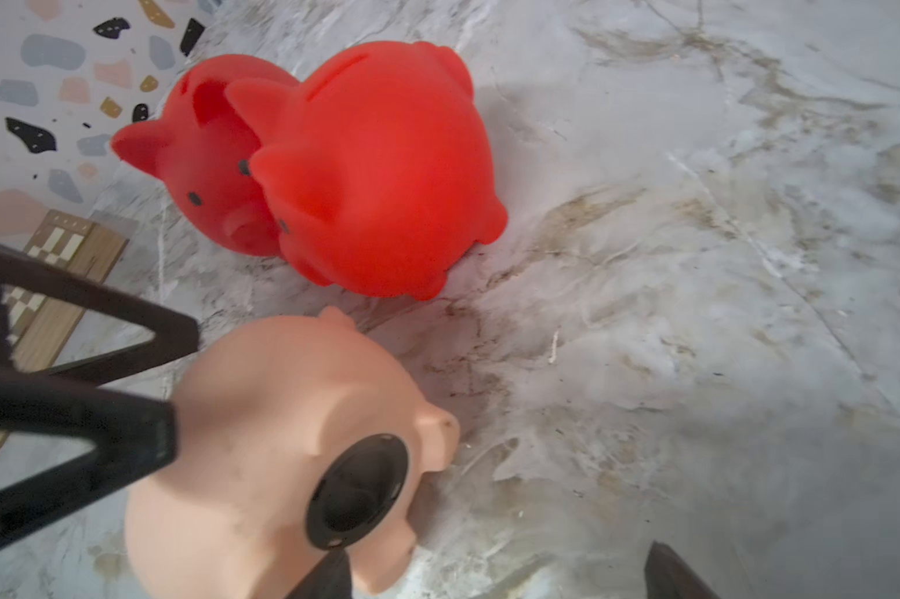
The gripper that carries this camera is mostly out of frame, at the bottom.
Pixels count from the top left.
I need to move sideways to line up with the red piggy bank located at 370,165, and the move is 6 cm to the left.
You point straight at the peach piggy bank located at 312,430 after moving 6 cm to the left and 1 cm up.
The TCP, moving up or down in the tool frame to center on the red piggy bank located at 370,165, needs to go 8 cm up.
